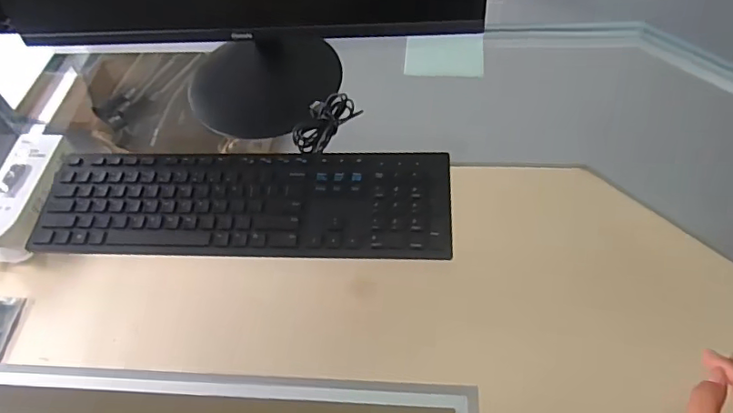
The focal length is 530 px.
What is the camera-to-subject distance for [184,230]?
54.3 cm

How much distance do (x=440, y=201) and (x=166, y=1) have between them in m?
0.83

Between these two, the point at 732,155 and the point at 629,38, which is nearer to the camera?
the point at 629,38

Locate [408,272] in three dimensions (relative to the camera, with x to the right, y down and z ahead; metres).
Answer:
(0.072, 0.112, 0.895)

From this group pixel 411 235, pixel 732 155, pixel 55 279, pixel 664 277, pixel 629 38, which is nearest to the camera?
pixel 411 235

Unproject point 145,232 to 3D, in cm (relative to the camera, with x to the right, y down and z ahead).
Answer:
(-22.9, 2.7, 54.3)

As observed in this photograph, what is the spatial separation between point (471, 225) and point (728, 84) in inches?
15.54

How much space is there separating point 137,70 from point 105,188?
134.0 centimetres

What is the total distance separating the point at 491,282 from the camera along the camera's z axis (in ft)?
2.92

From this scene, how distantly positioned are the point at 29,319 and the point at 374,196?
668mm

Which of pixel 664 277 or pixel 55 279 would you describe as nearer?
pixel 664 277

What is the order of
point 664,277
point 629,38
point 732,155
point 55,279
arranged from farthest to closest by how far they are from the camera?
point 732,155
point 55,279
point 664,277
point 629,38

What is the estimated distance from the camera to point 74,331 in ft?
2.79

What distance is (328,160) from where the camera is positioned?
57.2cm

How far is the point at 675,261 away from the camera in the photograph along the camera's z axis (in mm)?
811

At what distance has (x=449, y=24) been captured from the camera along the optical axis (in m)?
0.58

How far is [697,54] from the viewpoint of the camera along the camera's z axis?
0.66 meters

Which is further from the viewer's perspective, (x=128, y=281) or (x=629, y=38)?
(x=128, y=281)

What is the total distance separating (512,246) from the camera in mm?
878

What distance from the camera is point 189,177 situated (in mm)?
578

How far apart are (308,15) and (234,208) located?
0.83 metres

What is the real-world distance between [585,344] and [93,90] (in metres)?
1.66

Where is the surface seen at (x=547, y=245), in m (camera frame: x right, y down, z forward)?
(0.299, 0.064, 0.869)
